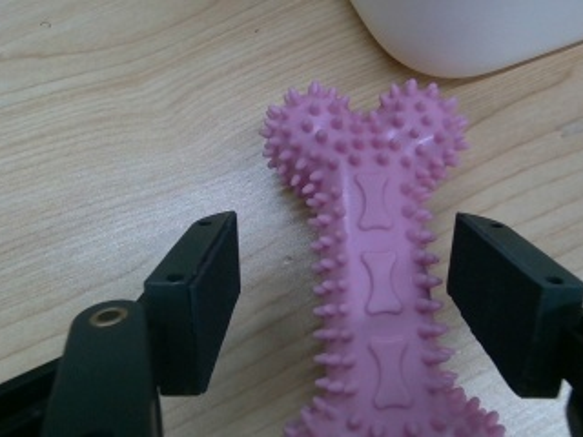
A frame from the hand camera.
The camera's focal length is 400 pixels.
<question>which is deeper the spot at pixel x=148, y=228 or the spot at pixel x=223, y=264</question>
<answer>spot at pixel x=148, y=228</answer>
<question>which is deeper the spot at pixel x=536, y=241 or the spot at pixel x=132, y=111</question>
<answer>spot at pixel x=132, y=111</answer>
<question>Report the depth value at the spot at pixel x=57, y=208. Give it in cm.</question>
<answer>13.5</answer>
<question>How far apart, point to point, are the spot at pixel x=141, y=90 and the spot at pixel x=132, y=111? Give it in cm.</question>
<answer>0.9</answer>
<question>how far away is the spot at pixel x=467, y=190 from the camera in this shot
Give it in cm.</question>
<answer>12.9</answer>
